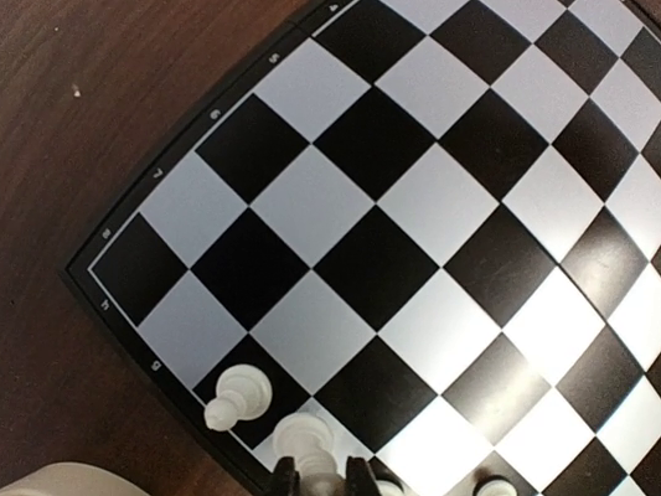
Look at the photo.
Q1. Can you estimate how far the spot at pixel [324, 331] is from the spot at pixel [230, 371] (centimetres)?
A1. Close to 3.5 centimetres.

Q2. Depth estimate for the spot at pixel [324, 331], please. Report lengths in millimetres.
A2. Depth: 141 millimetres.

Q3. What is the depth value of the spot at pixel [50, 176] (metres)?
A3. 0.170 metres or so.

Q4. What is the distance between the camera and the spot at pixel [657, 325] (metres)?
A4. 0.132 metres from the camera.

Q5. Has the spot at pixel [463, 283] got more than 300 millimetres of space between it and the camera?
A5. no

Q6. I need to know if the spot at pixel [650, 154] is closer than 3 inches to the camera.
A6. no

